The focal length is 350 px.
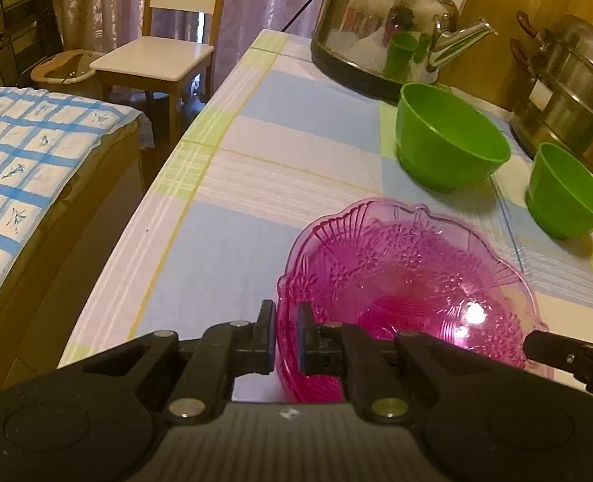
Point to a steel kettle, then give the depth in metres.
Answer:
(386,27), 0.415 metres

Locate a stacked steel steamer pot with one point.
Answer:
(586, 88)

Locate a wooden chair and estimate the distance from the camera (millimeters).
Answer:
[172,41], 1256 millimeters

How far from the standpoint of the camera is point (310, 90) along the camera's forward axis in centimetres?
47.6

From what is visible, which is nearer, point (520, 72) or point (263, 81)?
point (263, 81)

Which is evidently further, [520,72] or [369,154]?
[520,72]

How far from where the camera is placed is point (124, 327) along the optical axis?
21.7 cm

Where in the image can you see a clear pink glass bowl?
[409, 287]

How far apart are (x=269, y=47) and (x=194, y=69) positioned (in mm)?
794

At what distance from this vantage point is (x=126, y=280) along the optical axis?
0.786 feet

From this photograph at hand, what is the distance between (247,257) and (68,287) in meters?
0.701

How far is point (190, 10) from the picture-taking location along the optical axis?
117.3cm

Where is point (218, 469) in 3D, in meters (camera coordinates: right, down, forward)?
(-0.012, 0.036, 0.045)

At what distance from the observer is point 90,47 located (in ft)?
4.538

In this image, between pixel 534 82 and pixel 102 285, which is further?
pixel 534 82

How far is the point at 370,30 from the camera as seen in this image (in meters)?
0.423

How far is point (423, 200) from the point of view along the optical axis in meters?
0.376

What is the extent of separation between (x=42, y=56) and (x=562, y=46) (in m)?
2.154

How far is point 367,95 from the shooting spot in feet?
1.649

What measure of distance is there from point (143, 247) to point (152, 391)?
21.2 cm

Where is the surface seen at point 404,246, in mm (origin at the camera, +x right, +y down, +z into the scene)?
(73, 4, 226)
